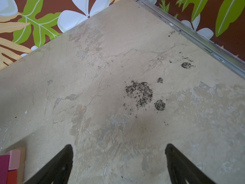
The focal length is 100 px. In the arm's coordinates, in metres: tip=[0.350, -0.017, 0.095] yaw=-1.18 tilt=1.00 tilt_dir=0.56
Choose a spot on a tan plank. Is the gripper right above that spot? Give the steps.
Tan plank: pixel (23, 160)
Where the gripper would land: (130, 151)
Offset right in the image ≈ -0.208 m
Offset up in the image ≈ -0.013 m
Image right, in the arm's axes = (cos(yaw), sin(yaw)) = (cos(-1.18), sin(-1.18)) = (0.381, -0.925)
Image up, in the arm's axes = (-sin(yaw), cos(yaw)) = (0.925, 0.381)
Move = offset right · image right + offset up · image up = -0.208 · (0.381, -0.925) + (-0.013) · (0.925, 0.381) = (-0.091, 0.187) m
Target = tip + move = (0.350, -0.017) + (-0.091, 0.187) = (0.259, 0.170) m
Length of the move = √((-0.091)² + 0.187²) = 0.208 m
Lined up (within 0.02 m)? 0.208 ≥ 0.02, so no
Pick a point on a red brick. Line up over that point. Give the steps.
Red brick: pixel (12, 176)
Where the gripper would land: (130, 151)
Offset right in the image ≈ -0.198 m
Offset up in the image ≈ -0.033 m
Image right, in the arm's axes = (cos(yaw), sin(yaw)) = (cos(-1.18), sin(-1.18)) = (0.381, -0.925)
Image up, in the arm's axes = (-sin(yaw), cos(yaw)) = (0.925, 0.381)
Move = offset right · image right + offset up · image up = -0.198 · (0.381, -0.925) + (-0.033) · (0.925, 0.381) = (-0.106, 0.171) m
Target = tip + move = (0.350, -0.017) + (-0.106, 0.171) = (0.244, 0.154) m
Length of the move = √((-0.106)² + 0.171²) = 0.201 m
Lined up to begin with (within 0.02 m)? 0.201 ≥ 0.02, so no
